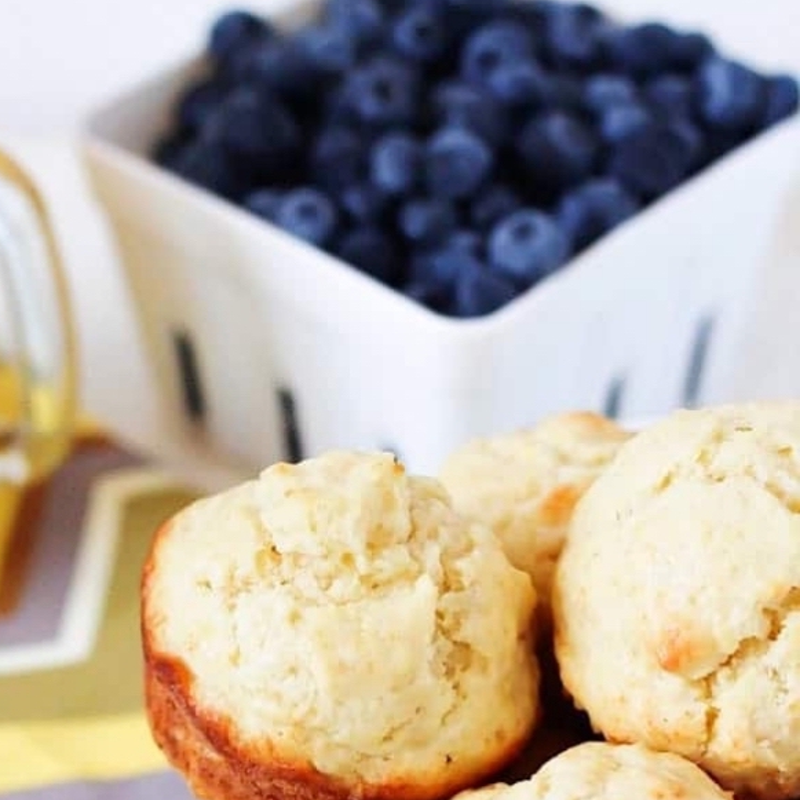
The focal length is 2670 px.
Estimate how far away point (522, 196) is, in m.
0.619
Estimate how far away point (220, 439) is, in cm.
66.8
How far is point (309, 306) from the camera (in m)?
0.596
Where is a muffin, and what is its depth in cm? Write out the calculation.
Location: (335, 653)
Endpoints: (170, 521), (489, 774)
Size in the image = sqrt((489 - 170)**2 + (774 - 521)**2) = 407 px
True size ~ 6.7 cm
Distance from the camera = focal length * true size / size in the image = 2670 * 6.7 / 407 = 44.0 cm
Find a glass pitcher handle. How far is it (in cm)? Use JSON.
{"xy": [25, 313], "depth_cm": 62.0}
